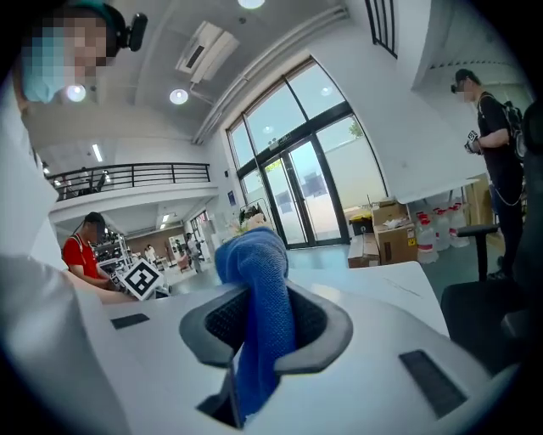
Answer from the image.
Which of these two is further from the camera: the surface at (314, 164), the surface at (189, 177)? The surface at (189, 177).
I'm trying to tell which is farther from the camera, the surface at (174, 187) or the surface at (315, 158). The surface at (174, 187).
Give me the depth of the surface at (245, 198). About 3.91 meters.
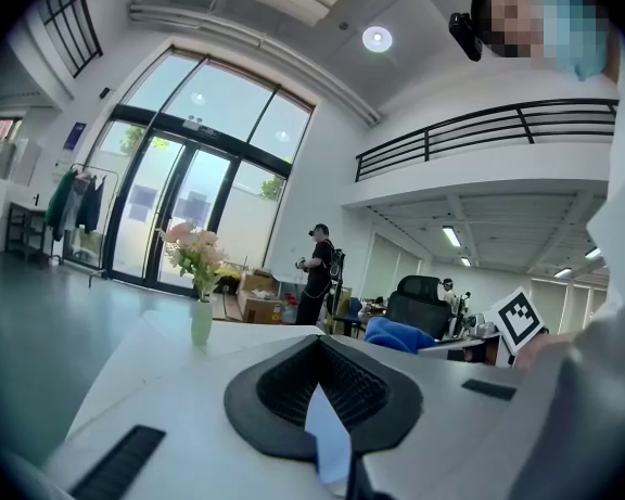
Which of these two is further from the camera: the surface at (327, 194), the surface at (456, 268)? The surface at (456, 268).
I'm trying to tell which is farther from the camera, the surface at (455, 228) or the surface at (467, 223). The surface at (455, 228).
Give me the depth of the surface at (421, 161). About 2.18 meters.
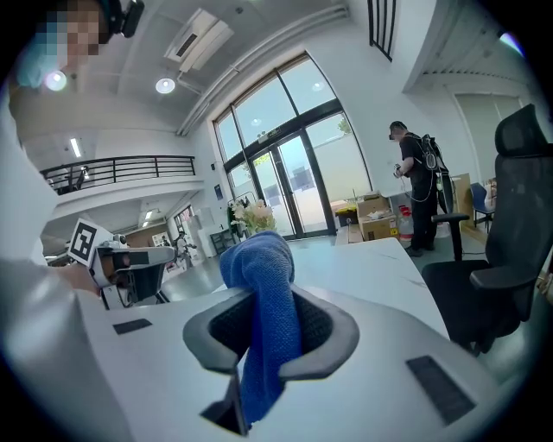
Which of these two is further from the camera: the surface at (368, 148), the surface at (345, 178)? The surface at (345, 178).
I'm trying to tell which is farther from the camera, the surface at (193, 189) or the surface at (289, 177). The surface at (193, 189).
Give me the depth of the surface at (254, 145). About 3.05 meters.
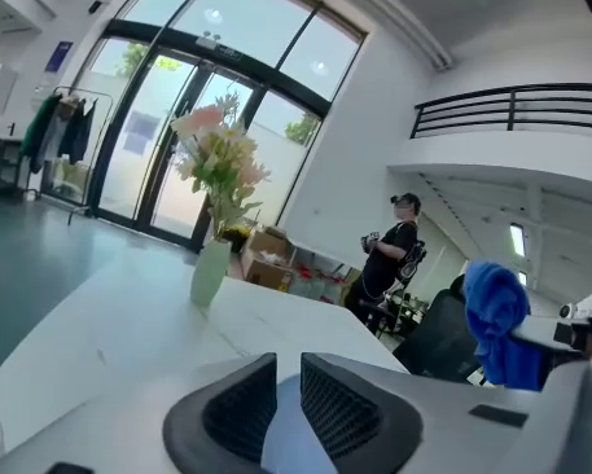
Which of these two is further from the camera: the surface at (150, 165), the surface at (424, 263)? The surface at (424, 263).
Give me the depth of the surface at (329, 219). About 2.71 meters.
